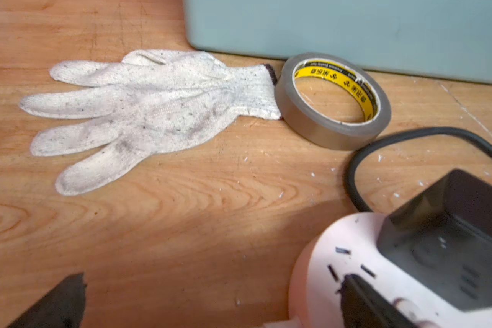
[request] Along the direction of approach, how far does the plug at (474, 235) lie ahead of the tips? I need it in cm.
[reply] Around 1.2 cm forward.
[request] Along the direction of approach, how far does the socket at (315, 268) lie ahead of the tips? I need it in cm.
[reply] Around 2.9 cm forward.
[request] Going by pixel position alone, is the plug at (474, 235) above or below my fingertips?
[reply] In the image, the plug at (474, 235) is above the fingertips.
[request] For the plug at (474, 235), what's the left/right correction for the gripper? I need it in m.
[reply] Just about 0.104 m right.
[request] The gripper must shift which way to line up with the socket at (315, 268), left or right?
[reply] Right, as far as I can tell.
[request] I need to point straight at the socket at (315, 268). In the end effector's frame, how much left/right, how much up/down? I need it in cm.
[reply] Move the gripper 5.6 cm right and 2.8 cm down.
